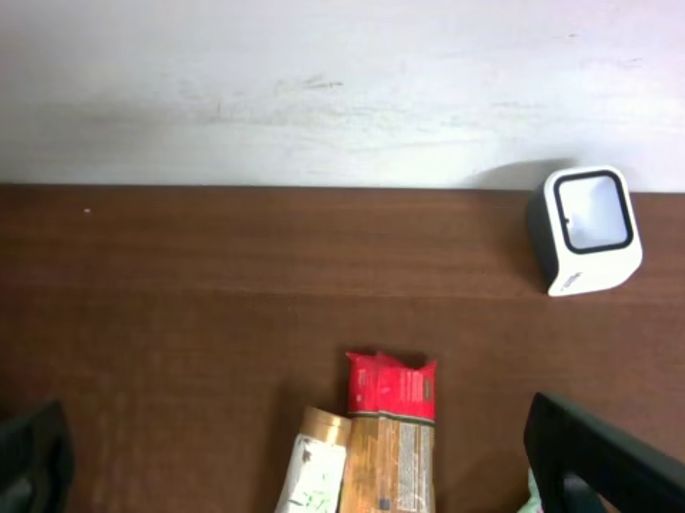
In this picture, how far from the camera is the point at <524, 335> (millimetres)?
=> 531 mm.
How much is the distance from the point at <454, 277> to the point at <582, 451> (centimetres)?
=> 49.3 cm.
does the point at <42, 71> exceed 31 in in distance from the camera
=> Nope.
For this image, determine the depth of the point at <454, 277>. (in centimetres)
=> 55.9 cm.
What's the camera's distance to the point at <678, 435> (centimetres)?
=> 49.2 cm.
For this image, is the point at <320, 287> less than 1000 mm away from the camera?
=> Yep.
